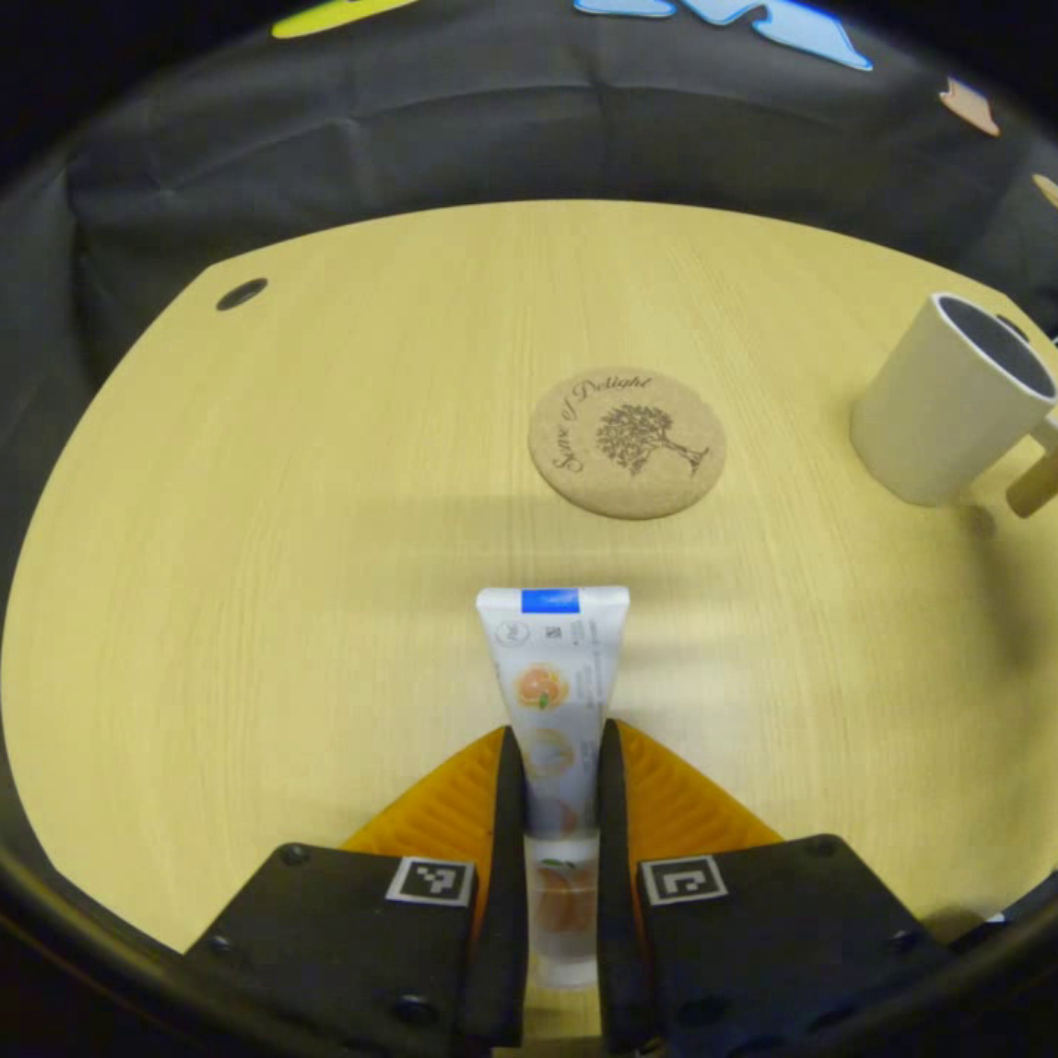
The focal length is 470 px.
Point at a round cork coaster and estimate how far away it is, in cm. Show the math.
Location: (628, 431)
Edges: (529, 443), (725, 443)
Apparent size = 725 - 529 = 196 px
True size ≈ 10.0 cm
Distance from the camera = focal length * true size / apparent size = 470 * 10.0 / 196 = 24.0 cm
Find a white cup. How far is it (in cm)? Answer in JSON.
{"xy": [942, 428], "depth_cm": 16.2}
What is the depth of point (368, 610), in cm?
18.7
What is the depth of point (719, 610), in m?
0.187
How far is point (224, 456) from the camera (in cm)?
22.9
